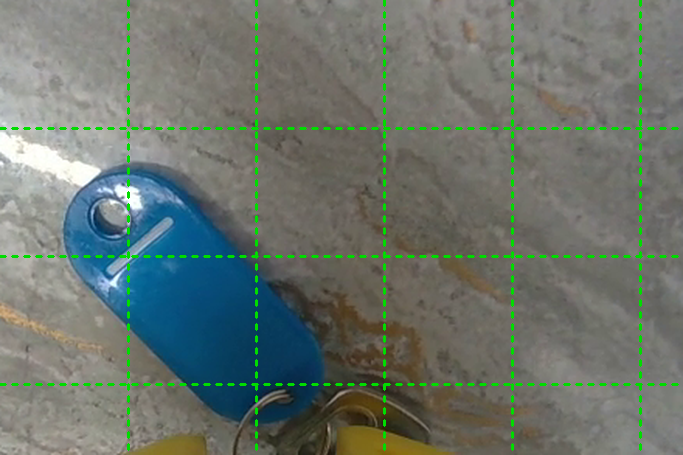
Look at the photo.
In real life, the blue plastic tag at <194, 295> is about 5 cm long.
